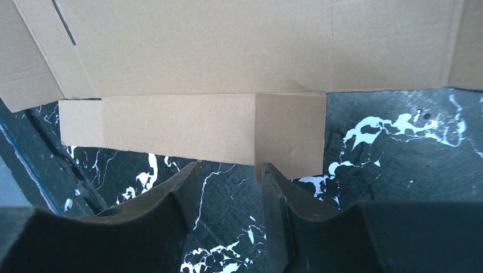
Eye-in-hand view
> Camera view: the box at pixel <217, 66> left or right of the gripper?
left
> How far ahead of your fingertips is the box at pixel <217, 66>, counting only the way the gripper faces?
9.6 centimetres
